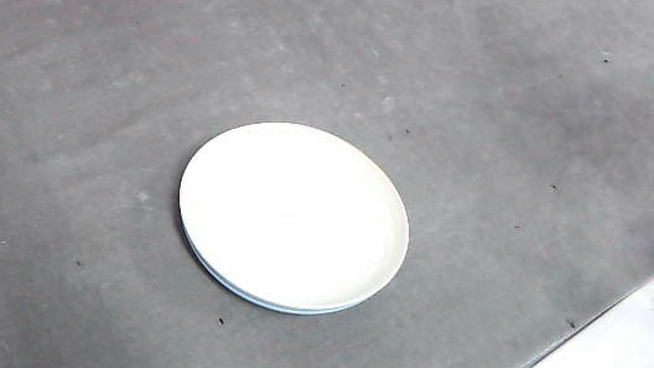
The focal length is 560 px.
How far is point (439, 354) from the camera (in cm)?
47.3
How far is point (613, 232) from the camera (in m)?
0.58
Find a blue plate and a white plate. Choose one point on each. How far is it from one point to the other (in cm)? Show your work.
Blue plate: at (233, 289), depth ≈ 46.5 cm
White plate: at (294, 216), depth ≈ 50.9 cm
Gap in the image plane ≈ 8.2 cm
Depth gap = 50.9 − 46.5 = 4.4 cm
Distance = √(gap in the image plane² + depth gap²) = √(8.2² + 4.4²) = 9.3 cm
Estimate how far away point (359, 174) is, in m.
0.54
